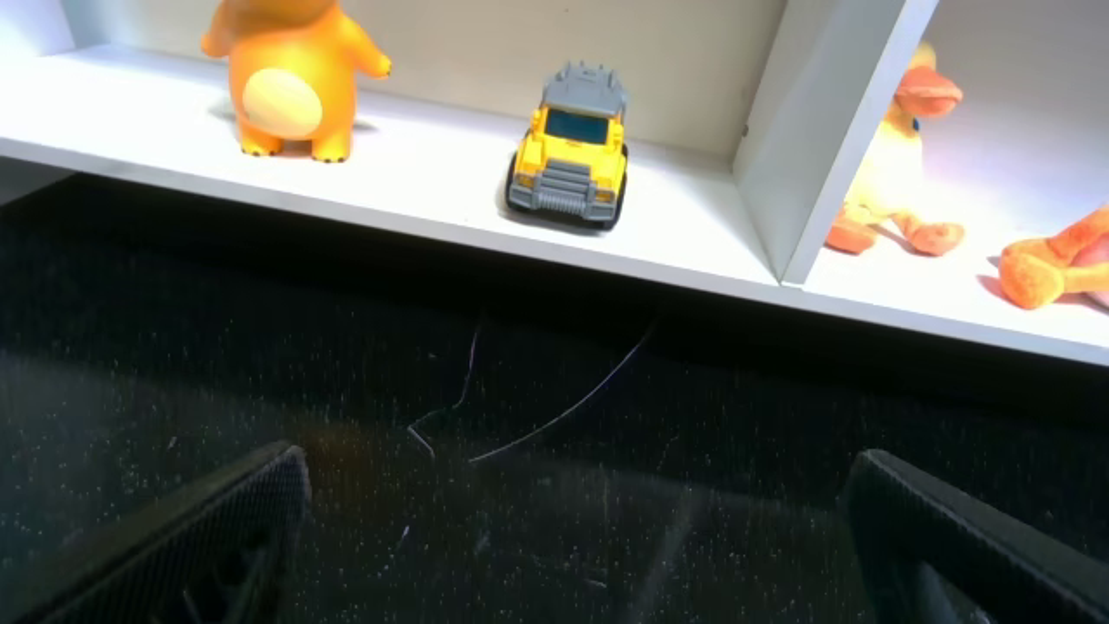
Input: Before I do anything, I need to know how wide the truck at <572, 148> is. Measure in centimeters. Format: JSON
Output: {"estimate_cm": 5.2}
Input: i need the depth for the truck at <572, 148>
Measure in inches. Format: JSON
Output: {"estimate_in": 11.2}
